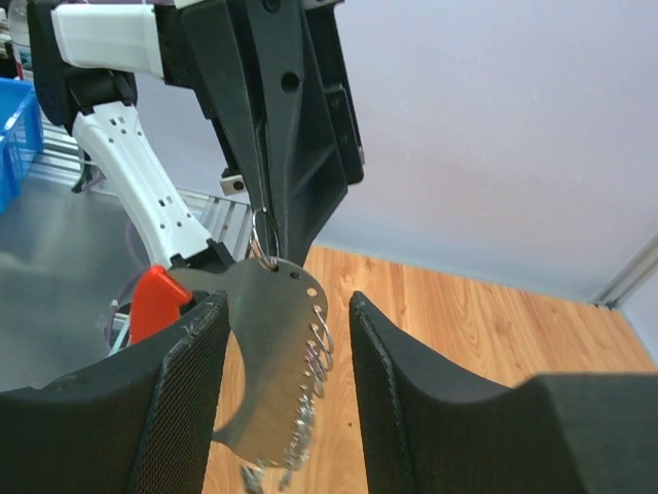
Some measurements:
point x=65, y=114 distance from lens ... 45.0 cm
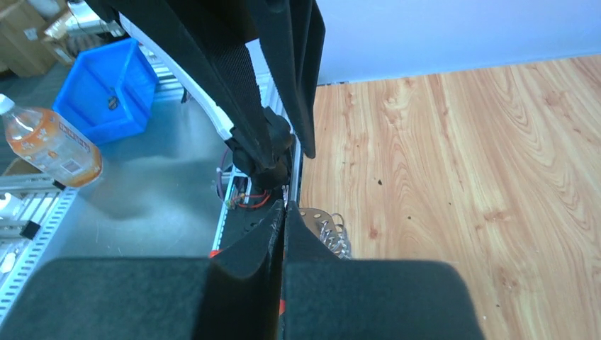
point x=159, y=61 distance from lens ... 82.1 cm
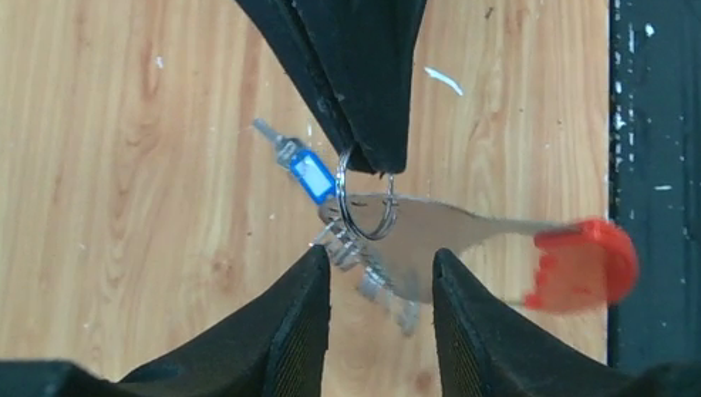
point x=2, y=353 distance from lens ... 53.1 cm
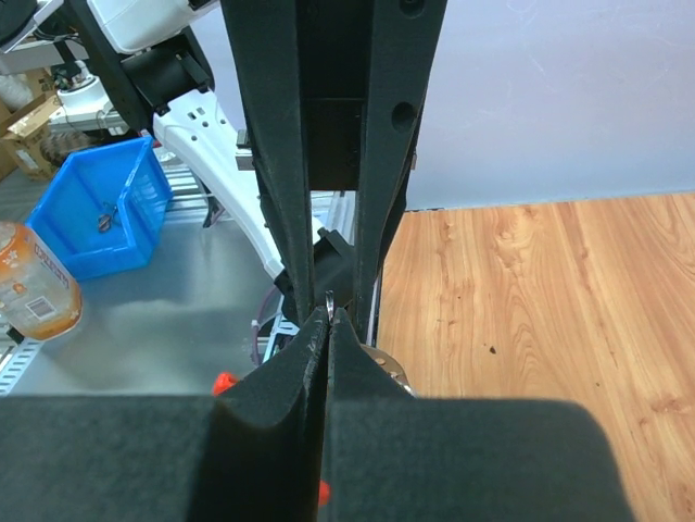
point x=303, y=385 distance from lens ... 8.5 cm
